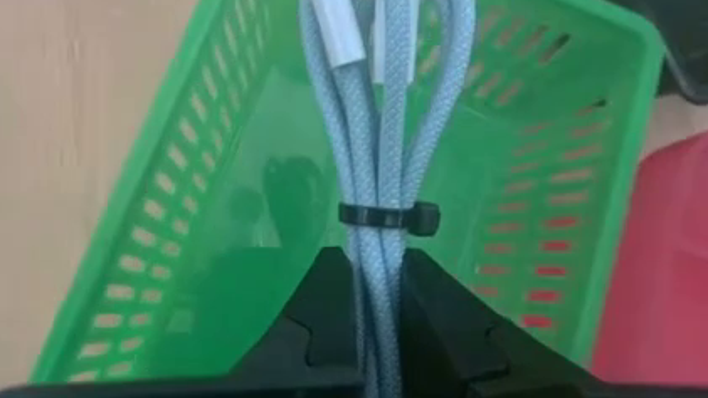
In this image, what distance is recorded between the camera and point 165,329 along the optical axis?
0.521 ft

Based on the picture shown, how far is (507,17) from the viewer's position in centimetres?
15.3

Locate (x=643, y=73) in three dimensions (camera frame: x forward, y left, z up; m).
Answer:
(0.142, -0.073, 0.032)

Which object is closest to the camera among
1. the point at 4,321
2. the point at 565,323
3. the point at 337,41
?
the point at 337,41

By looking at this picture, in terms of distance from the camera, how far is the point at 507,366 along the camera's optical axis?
0.063 m

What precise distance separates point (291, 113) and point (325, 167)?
0.069 ft

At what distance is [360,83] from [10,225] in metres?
0.123

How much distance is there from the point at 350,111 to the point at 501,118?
0.349 feet

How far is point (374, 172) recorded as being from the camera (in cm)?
9.6

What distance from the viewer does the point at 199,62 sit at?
0.124 meters

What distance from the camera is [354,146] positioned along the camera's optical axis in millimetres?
96

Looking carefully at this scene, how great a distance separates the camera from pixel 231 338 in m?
0.162

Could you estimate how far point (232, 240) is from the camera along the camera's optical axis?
0.168m

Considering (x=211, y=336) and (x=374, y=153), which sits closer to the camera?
(x=374, y=153)

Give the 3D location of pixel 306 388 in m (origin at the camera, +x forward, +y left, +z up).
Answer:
(0.036, 0.003, -0.013)

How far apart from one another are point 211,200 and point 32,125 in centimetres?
6.0

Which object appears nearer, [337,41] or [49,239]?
[337,41]
